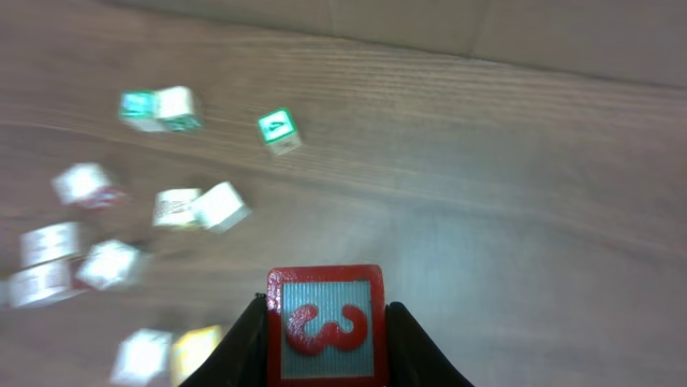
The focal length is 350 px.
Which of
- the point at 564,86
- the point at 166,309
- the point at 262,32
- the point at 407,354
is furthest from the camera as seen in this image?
the point at 262,32

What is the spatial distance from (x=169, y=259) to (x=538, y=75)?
40.2 centimetres

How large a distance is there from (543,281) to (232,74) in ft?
1.194

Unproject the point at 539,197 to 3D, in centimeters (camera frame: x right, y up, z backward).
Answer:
(17.9, -0.5, -31.1)

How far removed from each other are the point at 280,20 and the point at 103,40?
0.214m

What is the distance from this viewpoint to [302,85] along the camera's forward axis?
1.201ft

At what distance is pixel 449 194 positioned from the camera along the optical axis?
0.320 meters

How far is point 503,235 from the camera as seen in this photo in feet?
1.002

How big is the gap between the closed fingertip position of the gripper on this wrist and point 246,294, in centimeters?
24.1

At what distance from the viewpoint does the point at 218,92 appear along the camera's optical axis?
37.3 centimetres

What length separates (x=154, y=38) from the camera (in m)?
0.402

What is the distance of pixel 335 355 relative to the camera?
0.082 metres

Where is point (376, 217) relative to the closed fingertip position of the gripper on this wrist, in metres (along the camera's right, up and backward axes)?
(0.033, 0.011, -0.226)

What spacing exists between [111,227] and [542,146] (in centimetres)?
42.5

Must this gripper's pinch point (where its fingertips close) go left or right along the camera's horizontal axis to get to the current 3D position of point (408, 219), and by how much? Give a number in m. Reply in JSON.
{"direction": "right", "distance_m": 0.062}

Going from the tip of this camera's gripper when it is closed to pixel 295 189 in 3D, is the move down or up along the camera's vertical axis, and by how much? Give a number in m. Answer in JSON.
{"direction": "up", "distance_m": 0.037}

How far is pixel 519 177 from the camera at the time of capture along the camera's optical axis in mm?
318

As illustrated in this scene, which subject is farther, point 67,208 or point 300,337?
point 67,208

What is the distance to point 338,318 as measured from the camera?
84 mm

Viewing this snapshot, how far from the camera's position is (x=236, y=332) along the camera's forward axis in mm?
74

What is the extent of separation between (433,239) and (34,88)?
0.473 metres

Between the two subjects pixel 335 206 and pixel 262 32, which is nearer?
pixel 335 206

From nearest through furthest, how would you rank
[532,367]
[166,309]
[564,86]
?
[532,367], [166,309], [564,86]

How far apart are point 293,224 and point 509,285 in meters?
0.196

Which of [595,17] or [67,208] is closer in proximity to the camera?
[595,17]

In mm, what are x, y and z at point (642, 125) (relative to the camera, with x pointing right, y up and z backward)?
(281, 62, -321)

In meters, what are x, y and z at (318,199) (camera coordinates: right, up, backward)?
(-0.021, -0.007, -0.331)
